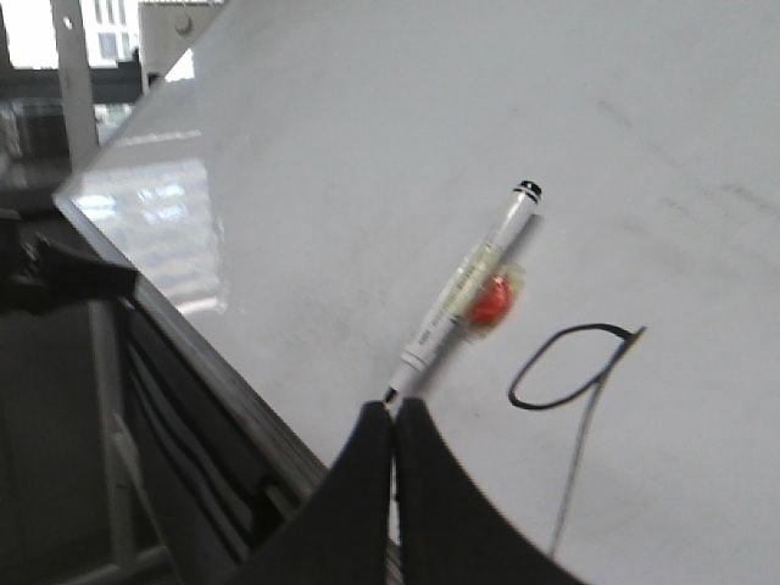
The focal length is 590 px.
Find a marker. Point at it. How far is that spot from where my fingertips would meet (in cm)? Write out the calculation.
Where the fingertips would meet: pixel (398, 441), depth ≈ 11.7 cm
Marker: pixel (447, 313), depth ≈ 30.1 cm
Ahead = object depth - fingertip depth = 30.1 - 11.7 = 18.4 cm
Right of the fingertips ≈ 2.6 cm
Down from the fingertips ≈ -1.5 cm
Distance = sqrt(ahead^2 + right^2 + down^2) = sqrt(18.4^2 + 2.6^2 + (-1.5)^2) = 18.6 cm
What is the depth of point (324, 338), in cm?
37.5
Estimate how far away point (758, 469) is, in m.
0.21
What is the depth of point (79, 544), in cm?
114.7
